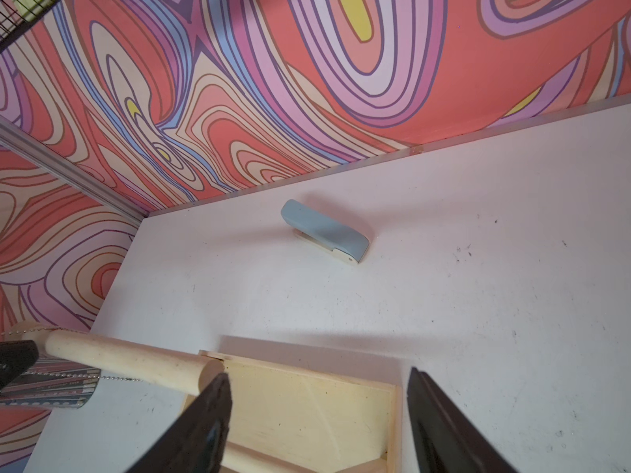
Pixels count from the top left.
distance camera pixel (265, 429)
It's about 14in away.

What's the distance to pixel (110, 221) from the camera position?
30in or so.

Is the camera closer to pixel (80, 228) than to pixel (267, 156)? Return a boolean.
False

What is the distance between the camera and pixel (239, 52)?
Somewhere near 16in.

From this vantage point, how far off is pixel (515, 99)?
Estimated at 16in.

